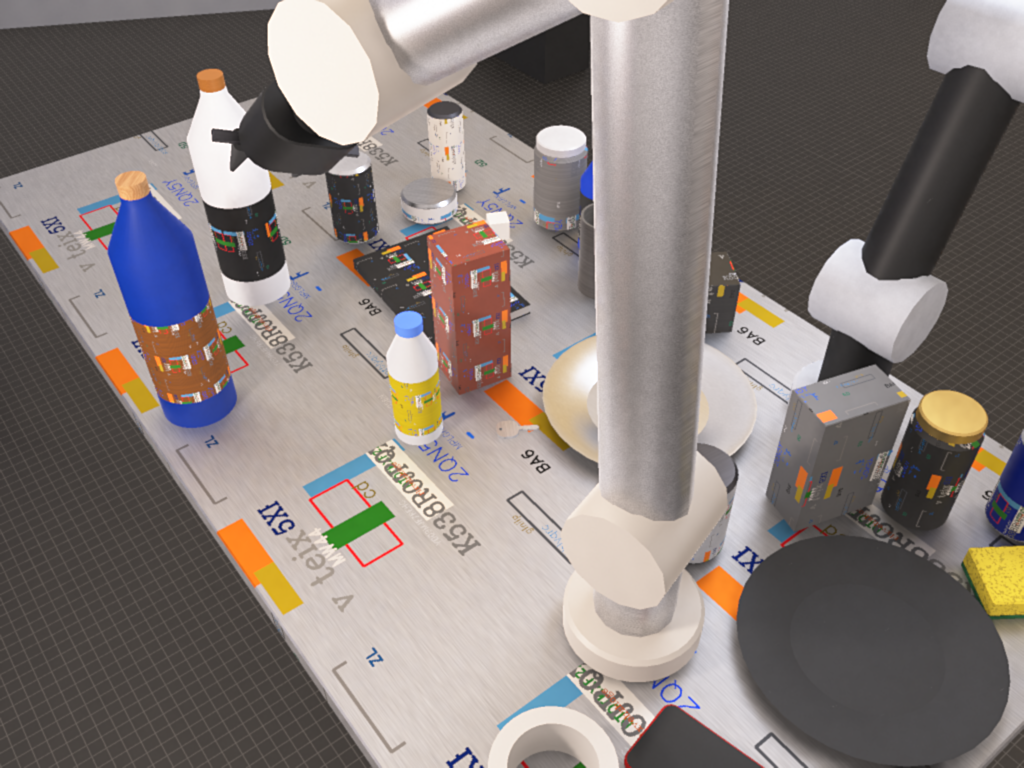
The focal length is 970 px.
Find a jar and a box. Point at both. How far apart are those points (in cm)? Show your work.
Jar: at (558, 177), depth ≈ 138.1 cm
Box: at (835, 446), depth ≈ 95.3 cm
Gap across the image ≈ 43.4 cm
Depth gap = 138.1 - 95.3 = 42.8 cm
Total distance = √(gap across the image² + depth gap²) = √(43.4² + 42.8²) = 61.0 cm
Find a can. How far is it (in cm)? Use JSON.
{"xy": [447, 143], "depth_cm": 146.6}
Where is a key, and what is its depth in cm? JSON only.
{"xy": [511, 429], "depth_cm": 114.3}
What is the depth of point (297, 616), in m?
0.960
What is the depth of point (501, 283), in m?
1.109
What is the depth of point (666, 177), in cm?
58.9
